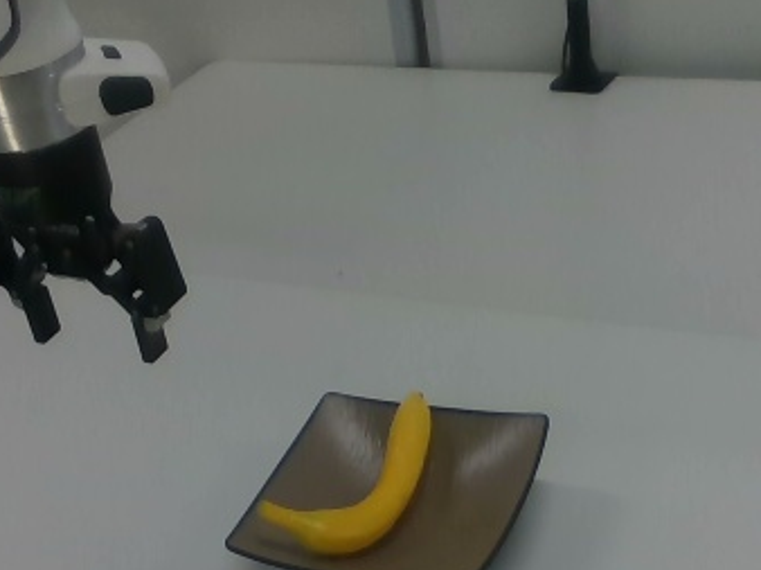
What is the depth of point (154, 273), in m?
0.87
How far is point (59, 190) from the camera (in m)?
0.84
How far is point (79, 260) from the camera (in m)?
0.88
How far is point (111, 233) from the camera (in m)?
0.87
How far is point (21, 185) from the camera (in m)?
0.83
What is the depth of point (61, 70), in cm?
80.5
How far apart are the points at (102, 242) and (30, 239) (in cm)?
5.4
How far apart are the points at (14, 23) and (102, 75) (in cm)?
7.4
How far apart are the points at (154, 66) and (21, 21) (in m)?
0.09
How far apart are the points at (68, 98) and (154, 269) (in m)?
0.12
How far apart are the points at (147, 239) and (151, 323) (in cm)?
6.4
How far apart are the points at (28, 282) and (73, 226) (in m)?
0.07
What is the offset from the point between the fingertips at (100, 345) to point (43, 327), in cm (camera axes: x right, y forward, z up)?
-4.2, 1.0, 1.3
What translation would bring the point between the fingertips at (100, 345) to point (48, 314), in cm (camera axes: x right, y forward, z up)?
-3.9, 1.2, 2.2
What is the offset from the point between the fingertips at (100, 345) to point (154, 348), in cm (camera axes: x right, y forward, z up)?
4.3, -3.3, -0.2
